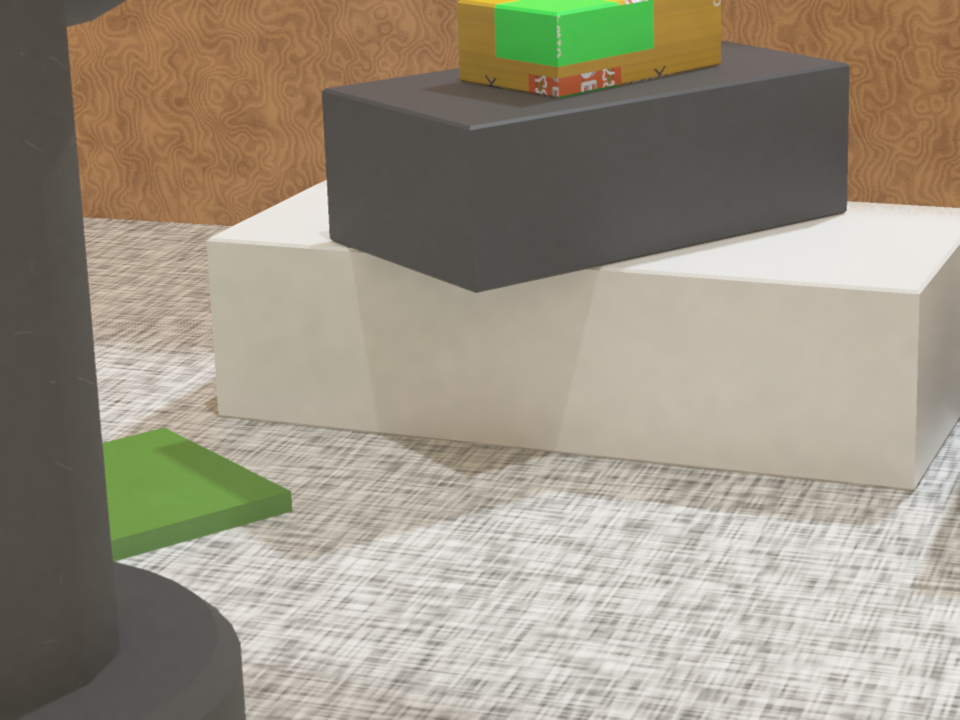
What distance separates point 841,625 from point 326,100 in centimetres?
20.5

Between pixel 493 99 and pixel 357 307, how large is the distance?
7.1cm

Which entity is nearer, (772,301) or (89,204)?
(772,301)

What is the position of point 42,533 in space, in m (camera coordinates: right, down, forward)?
(-0.073, 0.029, 0.379)

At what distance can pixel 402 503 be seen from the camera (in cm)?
56.9

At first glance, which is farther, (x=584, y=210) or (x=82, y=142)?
(x=82, y=142)

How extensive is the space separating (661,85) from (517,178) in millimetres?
56

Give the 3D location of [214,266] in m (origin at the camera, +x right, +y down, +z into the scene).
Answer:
(-0.073, -0.026, 0.623)

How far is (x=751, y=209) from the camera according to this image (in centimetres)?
60.4

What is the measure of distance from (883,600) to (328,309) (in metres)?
0.184

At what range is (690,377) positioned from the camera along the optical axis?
57.9 cm

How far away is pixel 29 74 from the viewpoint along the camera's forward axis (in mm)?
360

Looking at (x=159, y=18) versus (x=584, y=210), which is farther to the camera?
(x=159, y=18)

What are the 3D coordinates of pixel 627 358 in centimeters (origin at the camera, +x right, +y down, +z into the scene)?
(3.8, 0.0, 58.4)

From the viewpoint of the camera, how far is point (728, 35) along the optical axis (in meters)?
0.765

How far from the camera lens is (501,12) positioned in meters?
0.584

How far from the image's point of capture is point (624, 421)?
589 mm

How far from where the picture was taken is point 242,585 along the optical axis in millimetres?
522

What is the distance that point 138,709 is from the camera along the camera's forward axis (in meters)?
0.382

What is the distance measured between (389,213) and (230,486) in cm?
8.1

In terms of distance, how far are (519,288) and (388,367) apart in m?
0.046
